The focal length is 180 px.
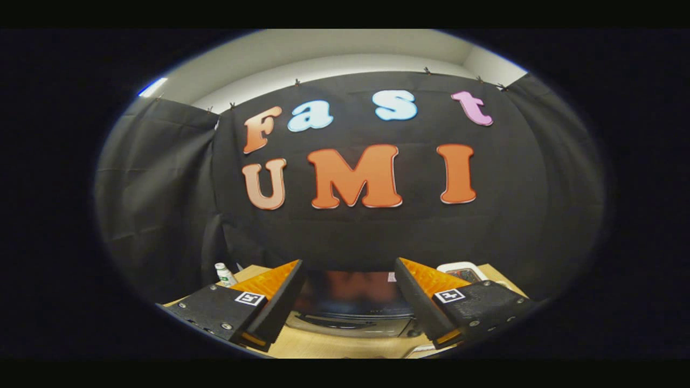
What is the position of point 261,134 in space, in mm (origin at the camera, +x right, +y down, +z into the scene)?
(-497, -433, 846)

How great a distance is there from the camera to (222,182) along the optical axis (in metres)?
0.94

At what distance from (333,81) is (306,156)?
20.13 inches

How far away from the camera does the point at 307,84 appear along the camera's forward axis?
76.9cm

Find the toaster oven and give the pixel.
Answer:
(353,302)

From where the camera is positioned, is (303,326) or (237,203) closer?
(303,326)

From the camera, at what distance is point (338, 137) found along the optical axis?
745mm

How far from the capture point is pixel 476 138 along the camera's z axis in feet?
1.99

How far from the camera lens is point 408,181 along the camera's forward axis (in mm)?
694

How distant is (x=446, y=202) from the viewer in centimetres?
66.6

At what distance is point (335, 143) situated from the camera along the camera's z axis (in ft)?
2.46

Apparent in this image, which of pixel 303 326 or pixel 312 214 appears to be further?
pixel 312 214

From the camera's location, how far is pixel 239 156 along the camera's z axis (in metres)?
0.90

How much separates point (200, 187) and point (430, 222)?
1.38 meters

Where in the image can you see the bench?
(334, 347)

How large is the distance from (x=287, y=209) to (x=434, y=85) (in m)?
1.05

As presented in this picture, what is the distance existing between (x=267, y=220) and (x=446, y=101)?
115.4 centimetres

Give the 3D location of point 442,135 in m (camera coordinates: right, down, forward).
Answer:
(0.404, -0.328, 0.644)

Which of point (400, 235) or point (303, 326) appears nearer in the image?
point (303, 326)
